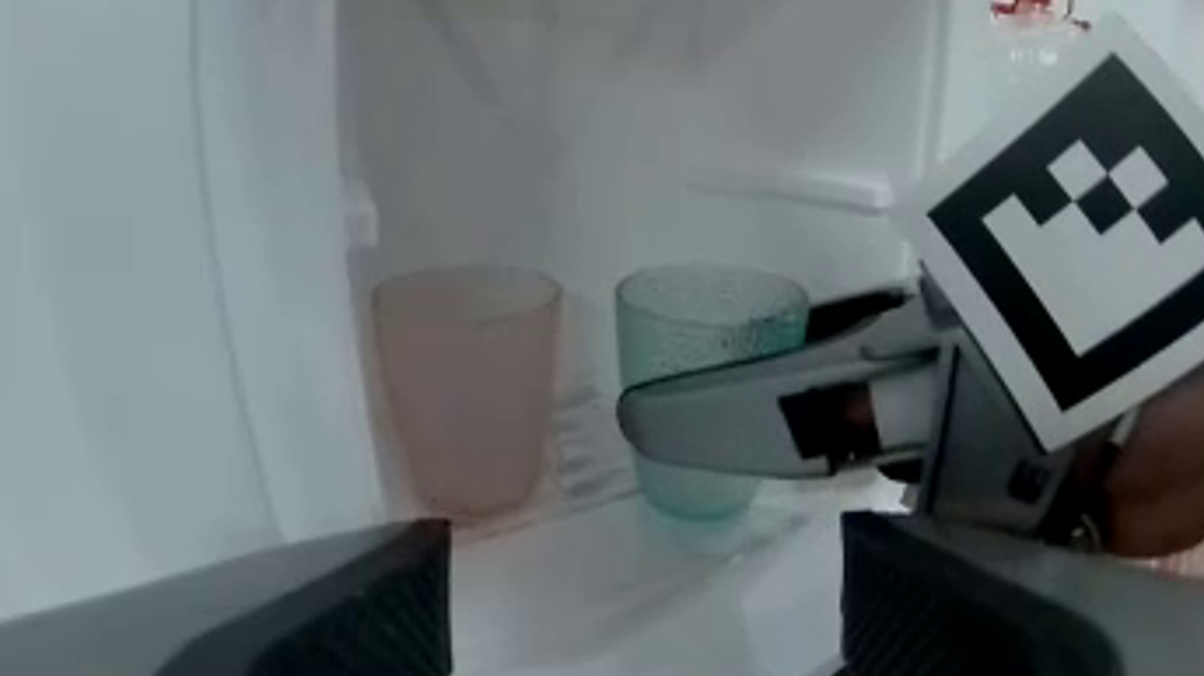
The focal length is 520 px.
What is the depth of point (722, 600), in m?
0.201
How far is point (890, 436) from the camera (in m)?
0.121
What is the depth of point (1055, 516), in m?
0.085
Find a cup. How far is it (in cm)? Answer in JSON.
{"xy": [467, 338], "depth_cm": 19.0}
